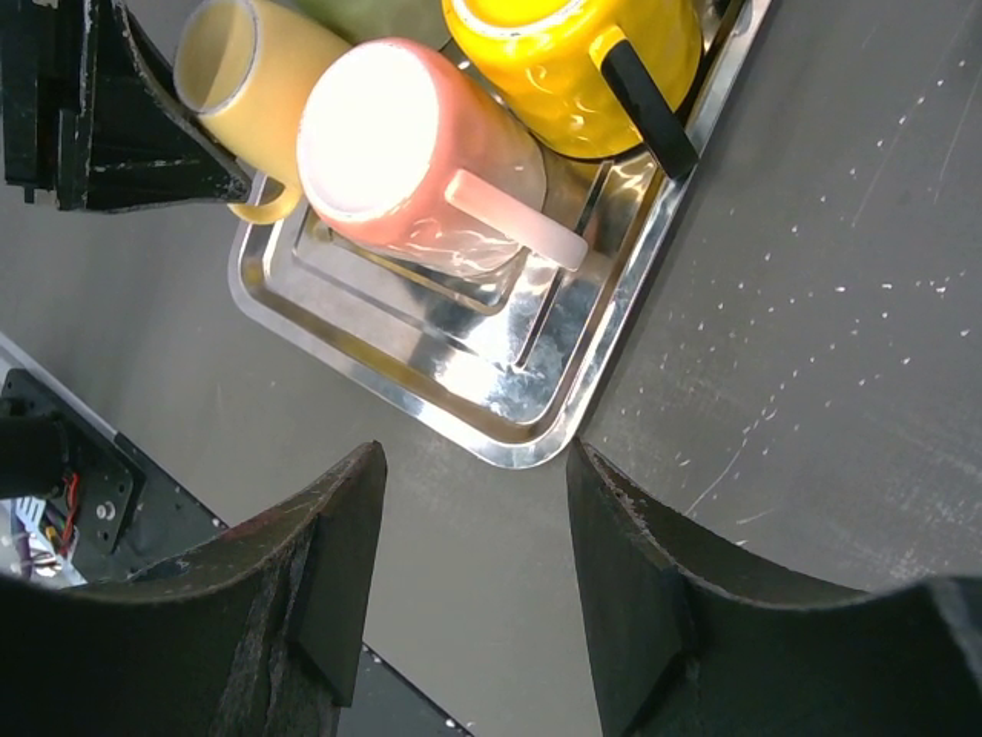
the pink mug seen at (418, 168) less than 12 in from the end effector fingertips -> Yep.
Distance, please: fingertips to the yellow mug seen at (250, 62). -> I estimate 21.1 cm.
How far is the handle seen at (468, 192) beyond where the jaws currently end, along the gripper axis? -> 12.1 cm forward.
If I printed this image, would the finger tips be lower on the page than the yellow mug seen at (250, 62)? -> Yep.
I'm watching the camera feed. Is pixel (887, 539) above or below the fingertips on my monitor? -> In the picture, pixel (887, 539) is below the fingertips.
